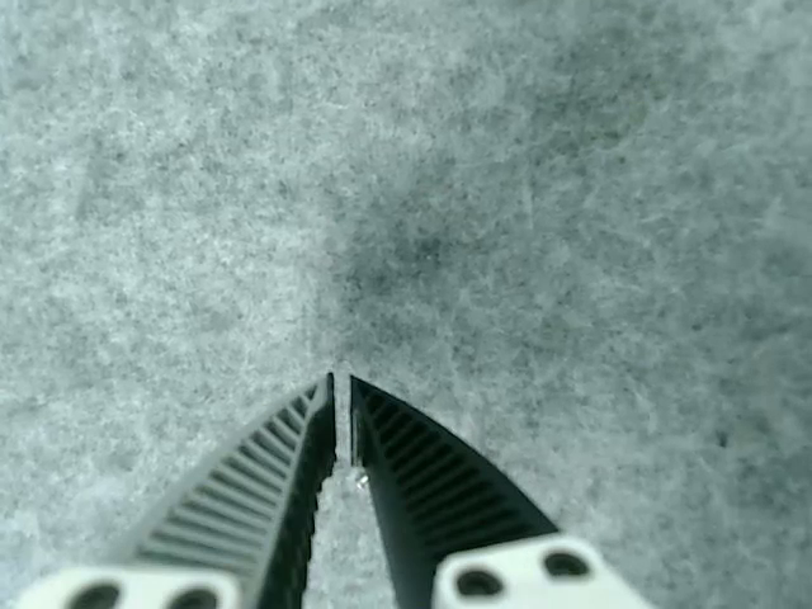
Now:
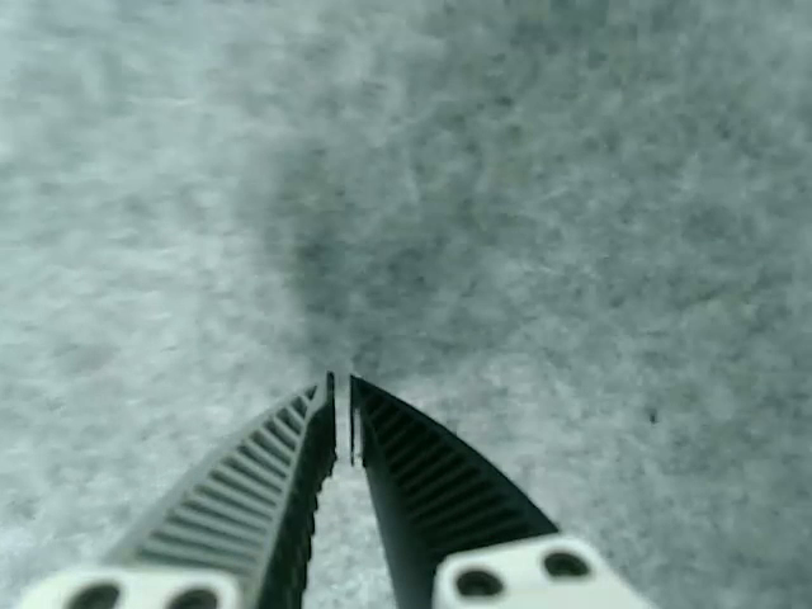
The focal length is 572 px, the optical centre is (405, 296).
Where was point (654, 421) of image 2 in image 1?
[723, 447]
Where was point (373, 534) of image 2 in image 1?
hidden
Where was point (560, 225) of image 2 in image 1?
[650, 248]
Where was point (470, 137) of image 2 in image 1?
[580, 164]
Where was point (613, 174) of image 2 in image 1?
[703, 208]
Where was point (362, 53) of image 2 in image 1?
[498, 86]
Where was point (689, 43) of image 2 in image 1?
[777, 103]
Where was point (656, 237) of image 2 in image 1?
[738, 269]
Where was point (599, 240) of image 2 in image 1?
[686, 266]
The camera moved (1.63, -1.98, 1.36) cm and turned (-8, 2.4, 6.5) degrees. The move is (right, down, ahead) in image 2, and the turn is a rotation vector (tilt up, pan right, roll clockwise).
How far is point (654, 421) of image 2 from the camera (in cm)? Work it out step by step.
Same point in image 1: (723, 447)
Lens distortion: small
With the camera's turn undone = (723, 447) rotated by (8, -2.4, -6.5) degrees = (696, 328)
Parallax in y = 328 − 421 = -93 px
Pixels from centre = 328 − 296 = 32 px
Depth = (focal length × move down − pixels from centre × move ahead) / parallax = (572 × (-1.98) − 32 × 1.36) / (-93) = (-1132.56 − 43.52) / (-93) = -1176.08 / (-93) = 12.6 cm
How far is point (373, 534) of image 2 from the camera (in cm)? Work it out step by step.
Same point in image 1: hidden, so can't triangulate
Estimated depth ≈ 14.1 cm
